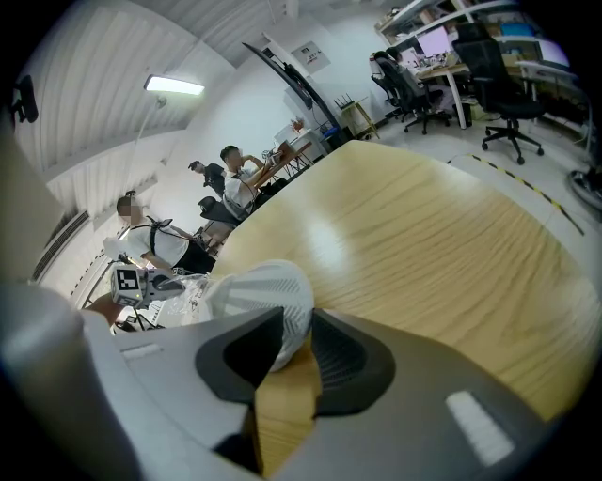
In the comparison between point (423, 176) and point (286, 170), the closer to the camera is point (423, 176).
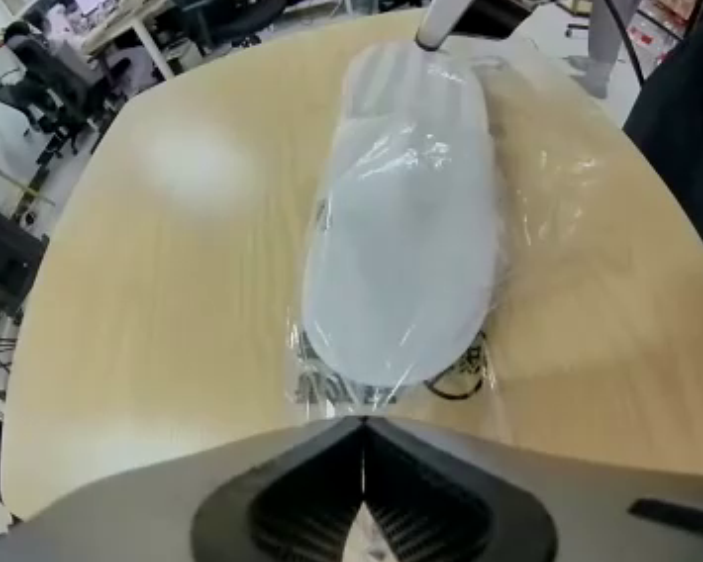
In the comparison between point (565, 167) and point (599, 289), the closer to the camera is point (599, 289).
